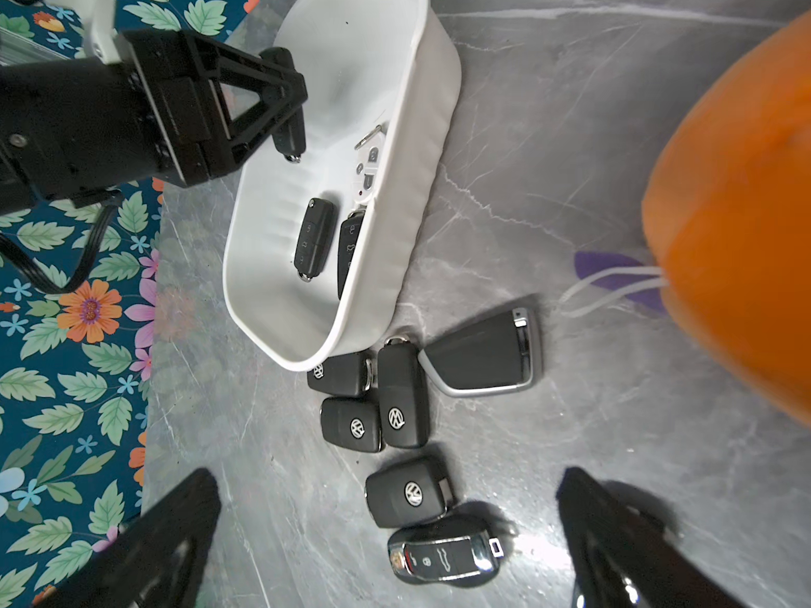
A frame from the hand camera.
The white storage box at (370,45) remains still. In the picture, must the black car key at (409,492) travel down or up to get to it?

up

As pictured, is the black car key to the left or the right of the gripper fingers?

right

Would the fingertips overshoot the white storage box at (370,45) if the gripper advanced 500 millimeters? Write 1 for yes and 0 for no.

1

